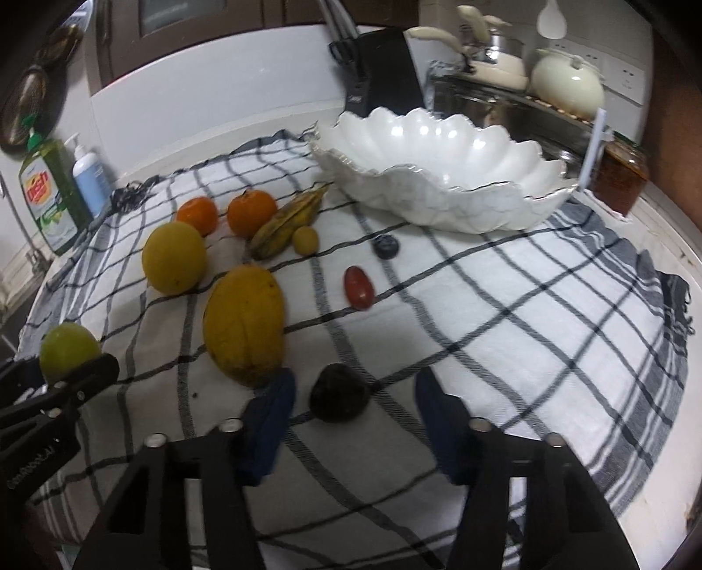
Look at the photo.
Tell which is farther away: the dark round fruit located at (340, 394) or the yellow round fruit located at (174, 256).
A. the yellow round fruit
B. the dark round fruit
A.
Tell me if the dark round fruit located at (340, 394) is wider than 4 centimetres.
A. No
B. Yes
A.
